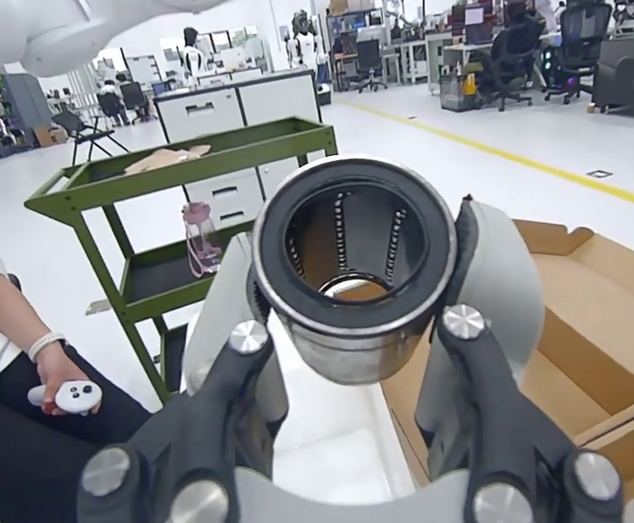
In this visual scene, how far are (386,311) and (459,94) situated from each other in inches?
192.61

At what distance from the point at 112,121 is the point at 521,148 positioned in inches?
195.24

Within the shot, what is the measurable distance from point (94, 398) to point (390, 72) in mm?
5985

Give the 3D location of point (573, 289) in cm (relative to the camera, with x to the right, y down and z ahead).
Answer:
(32.9, 3.8, 49.2)

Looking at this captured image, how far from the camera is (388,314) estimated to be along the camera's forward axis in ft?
0.33

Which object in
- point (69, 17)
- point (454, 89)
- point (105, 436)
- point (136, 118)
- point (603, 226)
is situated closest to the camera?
point (69, 17)

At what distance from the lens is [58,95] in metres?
5.47

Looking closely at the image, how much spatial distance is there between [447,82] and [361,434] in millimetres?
4888

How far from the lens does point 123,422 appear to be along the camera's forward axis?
0.84 m

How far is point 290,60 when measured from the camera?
17.949 ft

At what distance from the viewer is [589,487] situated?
63 mm

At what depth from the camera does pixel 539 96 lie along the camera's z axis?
13.941 feet

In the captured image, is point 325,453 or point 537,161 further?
point 537,161

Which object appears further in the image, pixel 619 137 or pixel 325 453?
pixel 619 137

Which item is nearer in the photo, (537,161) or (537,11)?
(537,161)

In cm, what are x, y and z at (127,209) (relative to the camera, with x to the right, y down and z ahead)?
(-147.9, -40.9, 331.0)

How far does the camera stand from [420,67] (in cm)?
568.0

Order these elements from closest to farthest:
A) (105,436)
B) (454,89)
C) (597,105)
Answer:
(105,436), (597,105), (454,89)

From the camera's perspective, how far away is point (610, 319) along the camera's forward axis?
1.402ft

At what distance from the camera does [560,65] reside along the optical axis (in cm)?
373.8

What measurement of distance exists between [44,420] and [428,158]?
2906mm

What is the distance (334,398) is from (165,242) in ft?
7.78

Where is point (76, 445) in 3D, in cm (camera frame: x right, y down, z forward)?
(-40.9, 31.1, 74.8)
